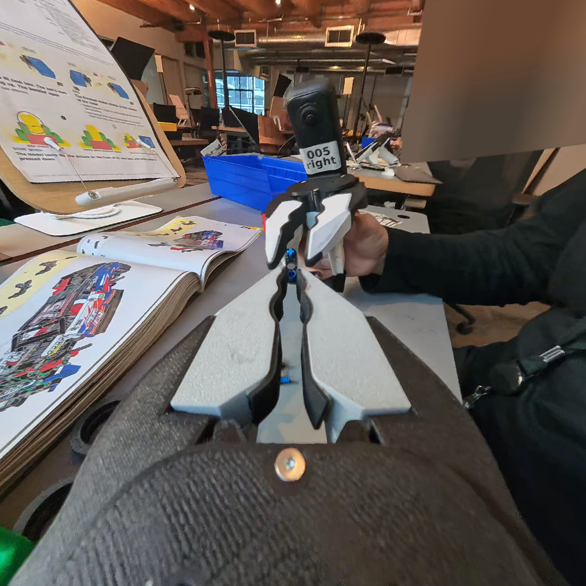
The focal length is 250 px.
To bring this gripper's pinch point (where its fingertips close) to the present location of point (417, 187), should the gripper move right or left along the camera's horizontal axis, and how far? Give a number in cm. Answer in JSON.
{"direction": "right", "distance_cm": 36.1}

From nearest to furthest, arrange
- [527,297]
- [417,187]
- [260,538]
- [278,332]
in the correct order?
[260,538] → [278,332] → [527,297] → [417,187]

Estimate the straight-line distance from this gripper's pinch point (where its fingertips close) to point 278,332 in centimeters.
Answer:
6.7

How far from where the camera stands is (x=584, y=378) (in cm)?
18.3

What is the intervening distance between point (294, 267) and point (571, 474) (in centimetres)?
23.3

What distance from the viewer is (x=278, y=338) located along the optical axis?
0.090 m

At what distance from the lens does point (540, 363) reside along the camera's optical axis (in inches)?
8.15

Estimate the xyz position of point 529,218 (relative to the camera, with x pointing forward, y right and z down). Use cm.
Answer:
(31.5, 30.3, -9.6)

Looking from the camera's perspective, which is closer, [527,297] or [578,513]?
[578,513]

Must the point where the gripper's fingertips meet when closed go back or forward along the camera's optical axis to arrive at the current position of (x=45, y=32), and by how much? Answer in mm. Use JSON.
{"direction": "forward", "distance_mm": 260}

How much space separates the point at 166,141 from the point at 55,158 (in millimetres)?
263

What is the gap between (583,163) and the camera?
3144 mm

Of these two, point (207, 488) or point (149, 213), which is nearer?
point (207, 488)

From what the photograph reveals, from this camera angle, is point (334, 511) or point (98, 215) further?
point (98, 215)

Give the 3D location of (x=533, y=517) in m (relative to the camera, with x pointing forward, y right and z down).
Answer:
(0.178, 0.175, 0.163)

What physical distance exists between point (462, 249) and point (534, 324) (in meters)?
0.118

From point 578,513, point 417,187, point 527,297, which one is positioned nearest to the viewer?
point 578,513

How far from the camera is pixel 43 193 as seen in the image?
1.164 feet

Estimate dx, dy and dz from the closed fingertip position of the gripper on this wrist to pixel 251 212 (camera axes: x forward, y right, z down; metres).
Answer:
(0.483, -0.107, -0.192)

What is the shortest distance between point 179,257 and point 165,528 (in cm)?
32.9

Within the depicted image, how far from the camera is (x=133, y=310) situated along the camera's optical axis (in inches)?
9.29

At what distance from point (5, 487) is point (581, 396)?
378 mm

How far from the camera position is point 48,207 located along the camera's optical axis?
0.358 m

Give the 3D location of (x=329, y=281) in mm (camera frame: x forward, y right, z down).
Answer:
(289, 42, -14)

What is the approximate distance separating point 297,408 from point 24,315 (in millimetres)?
276

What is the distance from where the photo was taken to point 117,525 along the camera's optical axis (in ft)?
0.138

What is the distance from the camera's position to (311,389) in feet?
0.234
